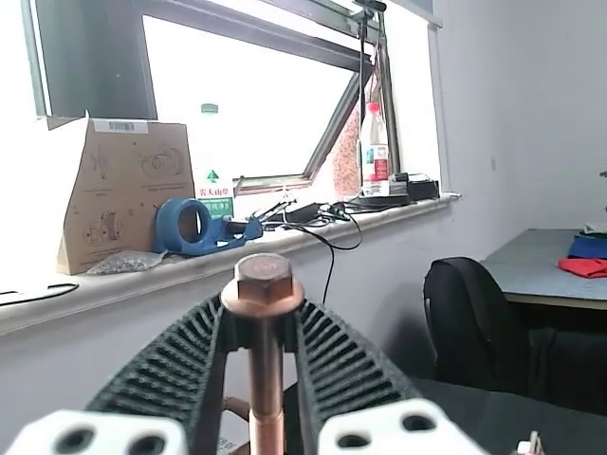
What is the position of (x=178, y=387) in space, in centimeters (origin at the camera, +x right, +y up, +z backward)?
(-2.3, -3.3, -8.5)

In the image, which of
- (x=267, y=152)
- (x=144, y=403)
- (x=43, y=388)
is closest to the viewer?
(x=144, y=403)

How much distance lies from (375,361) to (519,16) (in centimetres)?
240.0

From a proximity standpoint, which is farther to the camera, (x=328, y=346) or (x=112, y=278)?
(x=112, y=278)

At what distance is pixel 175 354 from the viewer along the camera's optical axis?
93 millimetres

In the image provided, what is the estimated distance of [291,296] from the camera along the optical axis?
0.393 feet

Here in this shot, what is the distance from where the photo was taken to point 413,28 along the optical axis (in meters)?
1.450

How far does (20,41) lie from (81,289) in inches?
14.50

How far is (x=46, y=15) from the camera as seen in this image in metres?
0.589

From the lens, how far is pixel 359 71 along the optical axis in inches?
48.86

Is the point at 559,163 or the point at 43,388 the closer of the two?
the point at 43,388

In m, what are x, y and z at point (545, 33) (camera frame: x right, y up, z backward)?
(1.151, 0.860, -1.982)

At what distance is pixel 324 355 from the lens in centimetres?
9.6

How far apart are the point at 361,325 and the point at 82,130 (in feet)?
2.593

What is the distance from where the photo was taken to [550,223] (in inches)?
79.88

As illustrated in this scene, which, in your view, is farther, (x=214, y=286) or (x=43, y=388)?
(x=214, y=286)

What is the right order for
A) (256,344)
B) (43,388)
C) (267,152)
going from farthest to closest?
(267,152), (43,388), (256,344)

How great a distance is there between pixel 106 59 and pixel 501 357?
107.1 centimetres

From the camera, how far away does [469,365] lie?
1.022 m

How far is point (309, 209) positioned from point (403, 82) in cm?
80.8

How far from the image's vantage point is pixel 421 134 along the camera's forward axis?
58.37 inches

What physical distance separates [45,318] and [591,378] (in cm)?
117.0

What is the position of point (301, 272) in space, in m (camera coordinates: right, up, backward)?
(0.011, -0.105, -0.873)
